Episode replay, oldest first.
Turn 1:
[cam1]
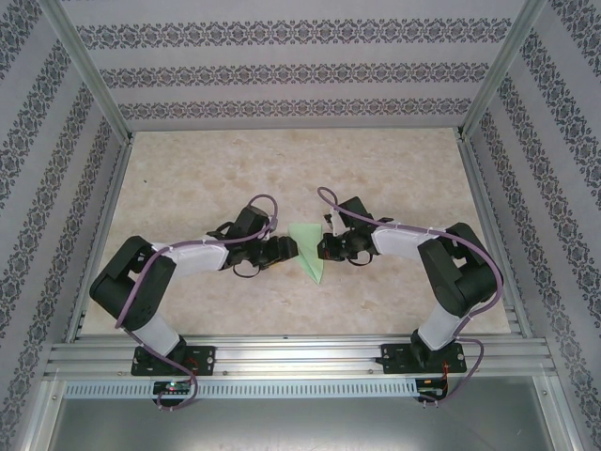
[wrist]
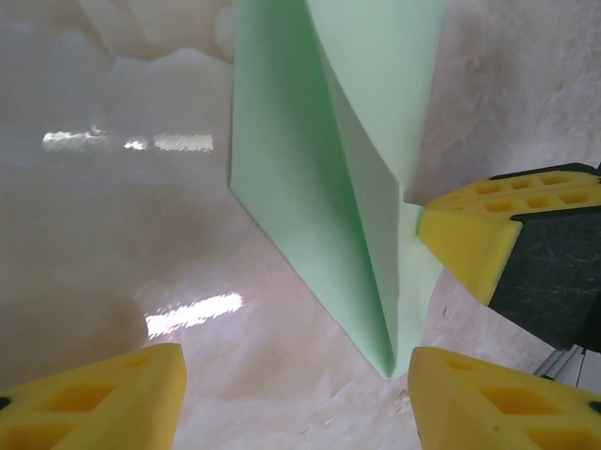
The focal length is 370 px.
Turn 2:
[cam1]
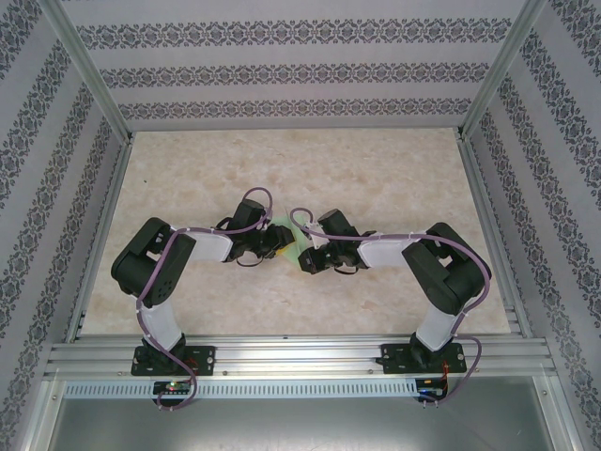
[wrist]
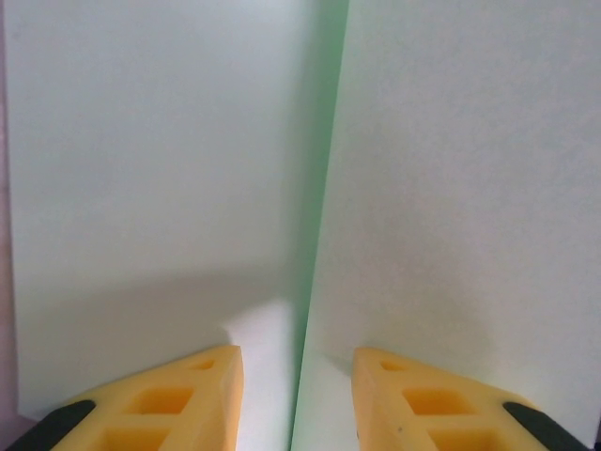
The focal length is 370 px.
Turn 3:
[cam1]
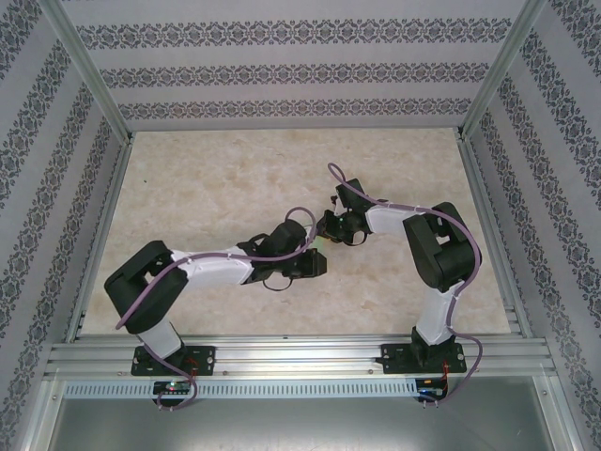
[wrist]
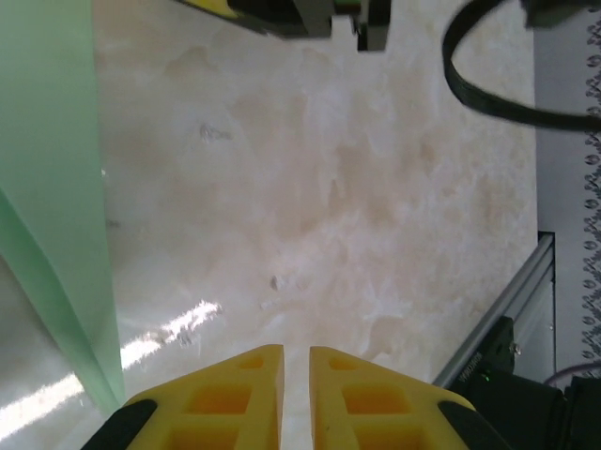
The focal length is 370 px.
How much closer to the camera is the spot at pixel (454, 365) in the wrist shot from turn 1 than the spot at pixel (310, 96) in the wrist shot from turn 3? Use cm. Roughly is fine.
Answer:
9 cm
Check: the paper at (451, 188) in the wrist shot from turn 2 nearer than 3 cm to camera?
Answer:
No
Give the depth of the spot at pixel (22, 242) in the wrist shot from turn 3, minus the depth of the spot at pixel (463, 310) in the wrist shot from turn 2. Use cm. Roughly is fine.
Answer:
2 cm
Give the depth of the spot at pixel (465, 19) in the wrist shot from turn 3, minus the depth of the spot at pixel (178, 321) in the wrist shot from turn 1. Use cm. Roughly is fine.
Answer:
-2 cm
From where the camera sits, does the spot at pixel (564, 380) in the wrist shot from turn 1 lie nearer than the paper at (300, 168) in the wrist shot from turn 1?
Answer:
No
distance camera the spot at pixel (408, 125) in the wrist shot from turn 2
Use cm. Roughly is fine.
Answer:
About 8 cm
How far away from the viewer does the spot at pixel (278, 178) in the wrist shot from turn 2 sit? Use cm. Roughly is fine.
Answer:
About 9 cm
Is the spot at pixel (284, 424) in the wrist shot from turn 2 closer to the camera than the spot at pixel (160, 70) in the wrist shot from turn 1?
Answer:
No
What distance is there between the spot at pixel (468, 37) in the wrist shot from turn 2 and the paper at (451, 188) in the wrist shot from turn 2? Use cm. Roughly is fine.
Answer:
About 3 cm
